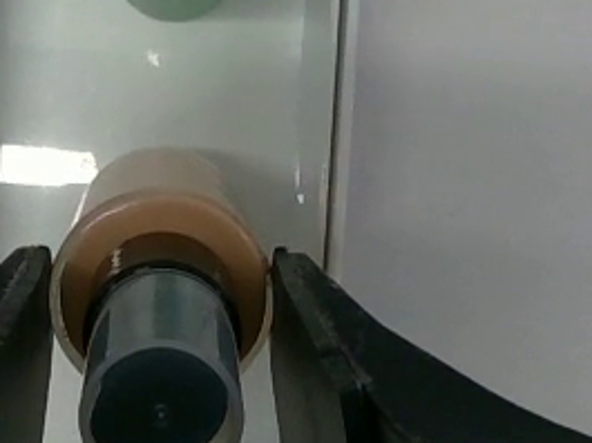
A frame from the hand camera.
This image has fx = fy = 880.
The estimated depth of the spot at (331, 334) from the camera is 10.6 cm.
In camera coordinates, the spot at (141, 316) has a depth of 11.0 cm.
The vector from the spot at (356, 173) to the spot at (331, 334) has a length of 12.2 cm.
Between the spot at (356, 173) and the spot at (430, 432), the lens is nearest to the spot at (430, 432).
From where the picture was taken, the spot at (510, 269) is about 23.3 cm away.
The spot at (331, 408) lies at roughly 8.3 cm from the camera.
